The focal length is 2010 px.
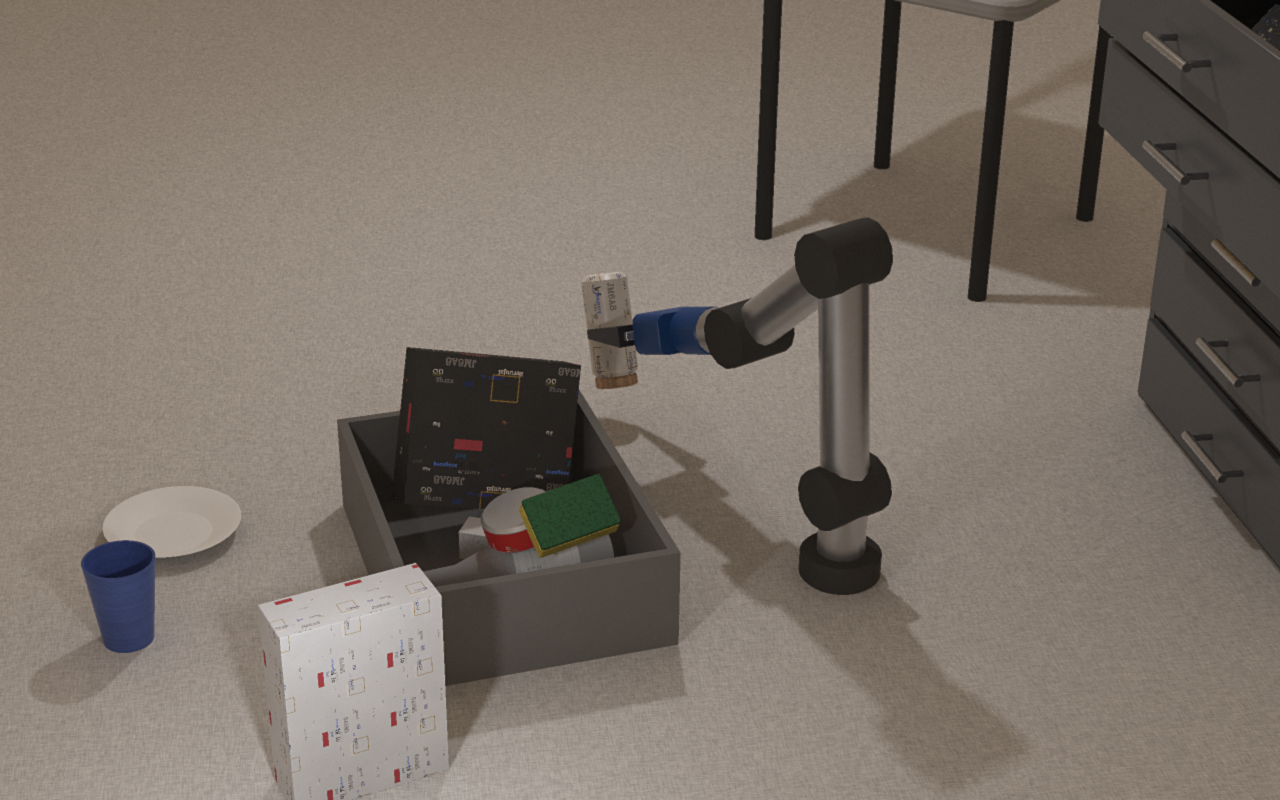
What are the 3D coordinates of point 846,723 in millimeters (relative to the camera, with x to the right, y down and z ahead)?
(215, 337, 2092)

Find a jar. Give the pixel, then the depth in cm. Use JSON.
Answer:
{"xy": [604, 314], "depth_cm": 258.0}

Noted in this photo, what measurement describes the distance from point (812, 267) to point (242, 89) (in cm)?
193.5

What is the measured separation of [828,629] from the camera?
2.24 m

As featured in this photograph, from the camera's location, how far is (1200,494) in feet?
8.23

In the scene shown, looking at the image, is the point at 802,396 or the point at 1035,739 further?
the point at 802,396

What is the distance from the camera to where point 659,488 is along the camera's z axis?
251.0cm

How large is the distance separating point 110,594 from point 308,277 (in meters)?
0.99

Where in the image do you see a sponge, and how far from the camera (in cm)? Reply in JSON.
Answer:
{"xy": [569, 515], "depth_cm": 220.8}

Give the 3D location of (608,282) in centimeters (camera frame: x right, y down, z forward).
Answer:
(-4.0, -15.1, 257.6)

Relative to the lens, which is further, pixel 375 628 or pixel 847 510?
pixel 847 510

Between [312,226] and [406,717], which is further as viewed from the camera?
[312,226]

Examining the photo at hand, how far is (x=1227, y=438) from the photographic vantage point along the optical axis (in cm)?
244.8

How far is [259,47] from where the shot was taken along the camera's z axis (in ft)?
13.16

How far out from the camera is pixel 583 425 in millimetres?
2443

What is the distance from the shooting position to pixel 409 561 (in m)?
2.35

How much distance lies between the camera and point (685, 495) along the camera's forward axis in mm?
2495

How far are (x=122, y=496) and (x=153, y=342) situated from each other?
1.402 ft

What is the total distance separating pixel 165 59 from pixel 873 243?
7.224 feet
